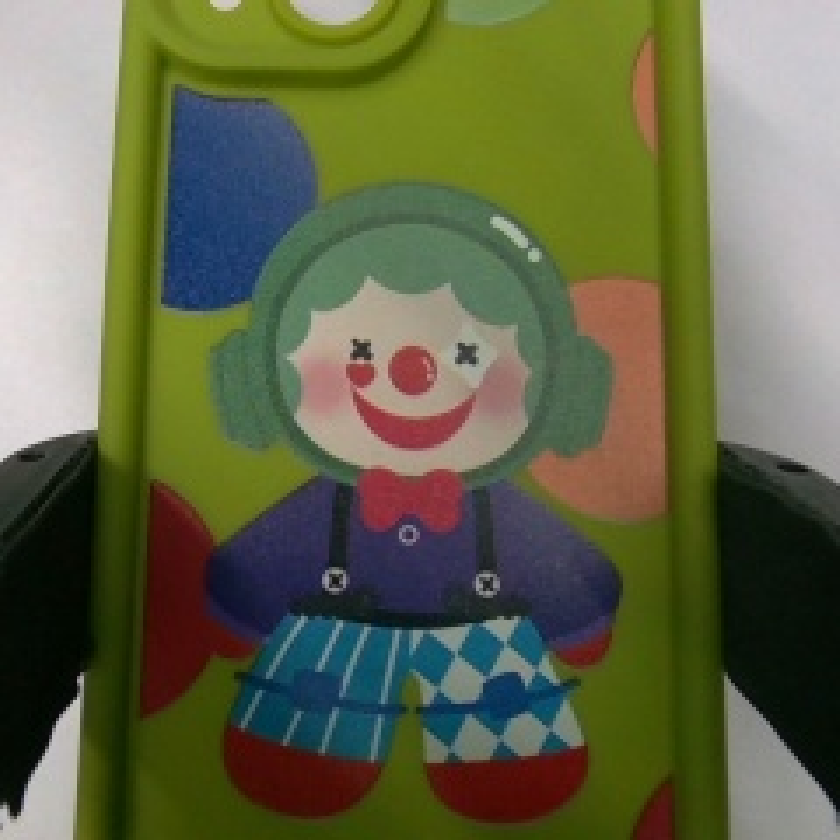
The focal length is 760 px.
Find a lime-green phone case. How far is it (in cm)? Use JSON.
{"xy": [407, 575], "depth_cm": 8.0}
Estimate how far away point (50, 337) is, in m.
0.15
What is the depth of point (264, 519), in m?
0.08
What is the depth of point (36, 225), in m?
0.15
